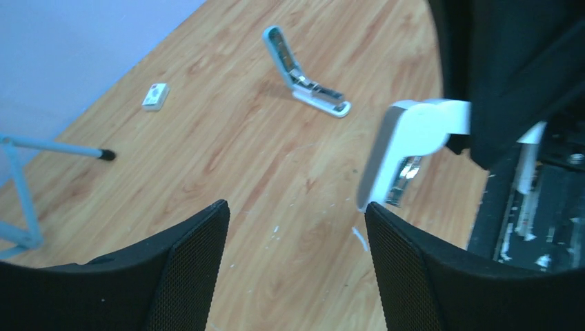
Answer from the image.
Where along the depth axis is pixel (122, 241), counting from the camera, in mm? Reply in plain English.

The distance from the camera to pixel (122, 241) is 417 millimetres.

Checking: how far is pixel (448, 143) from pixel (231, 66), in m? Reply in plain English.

The estimated distance from pixel (231, 66) to pixel (448, 143) is 0.510 metres.

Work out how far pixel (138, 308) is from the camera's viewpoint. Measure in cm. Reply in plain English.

The estimated depth of pixel (138, 308) from the camera is 6.6 centimetres.

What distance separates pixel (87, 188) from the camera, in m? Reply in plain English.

Seen from the camera, pixel (87, 188) lies at a depth of 0.483 metres.

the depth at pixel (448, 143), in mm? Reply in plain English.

From the lens, pixel (448, 143) is about 167 millimetres away.

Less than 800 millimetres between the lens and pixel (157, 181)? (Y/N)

Y

